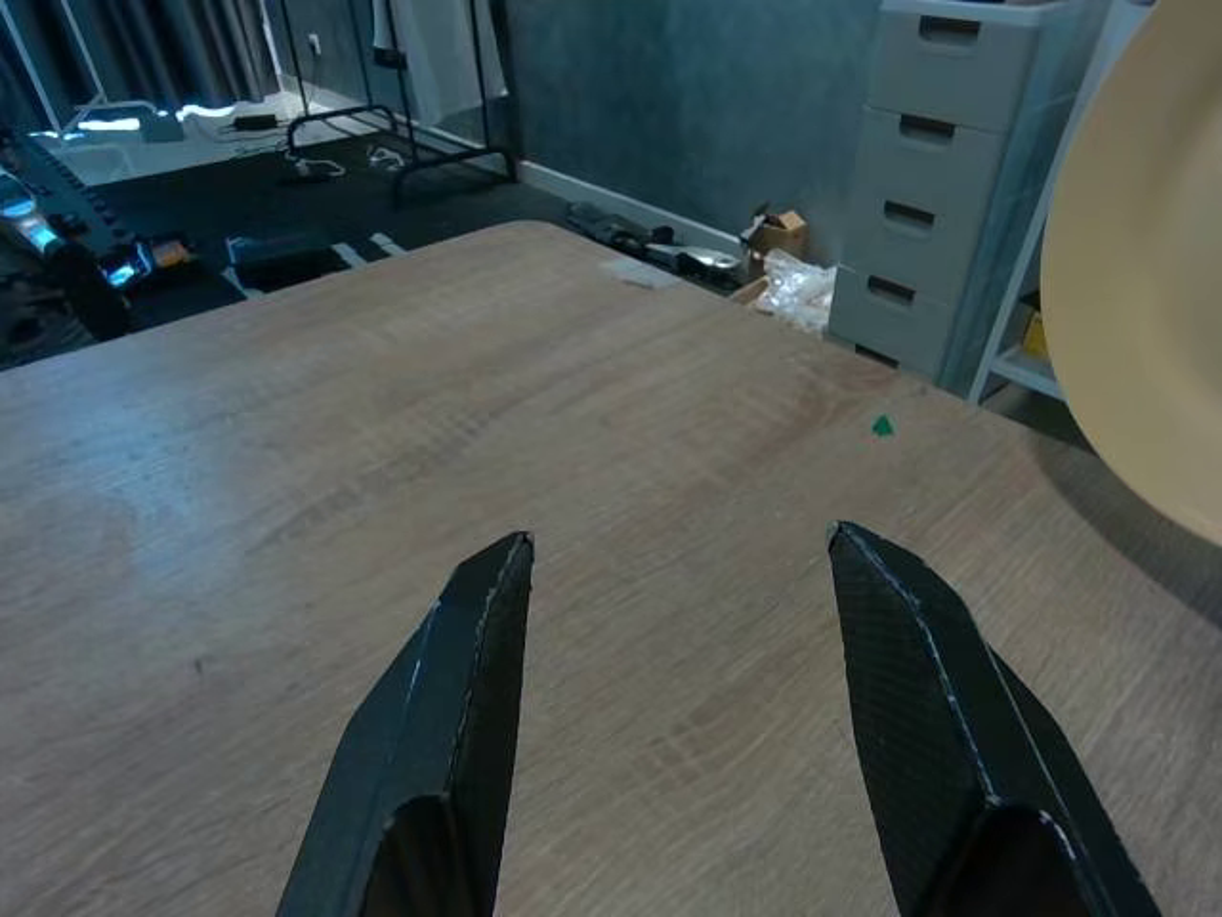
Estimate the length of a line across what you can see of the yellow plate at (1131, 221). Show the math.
Physical size ~ 17.2 cm
Opposite edges: (1131, 44), (1131, 486)
Apparent size = 486 - 44 = 442 px
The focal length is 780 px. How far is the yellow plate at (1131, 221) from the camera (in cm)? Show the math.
Distance from the camera = focal length * physical size / apparent size = 780 * 17.2 / 442 = 30.4 cm
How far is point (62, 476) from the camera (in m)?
0.35
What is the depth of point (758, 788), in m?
0.22
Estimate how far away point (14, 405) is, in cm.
39.2
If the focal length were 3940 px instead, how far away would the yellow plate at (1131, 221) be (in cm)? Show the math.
Distance from the camera = focal length * physical size / apparent size = 3940 * 17.2 / 442 = 153.3 cm
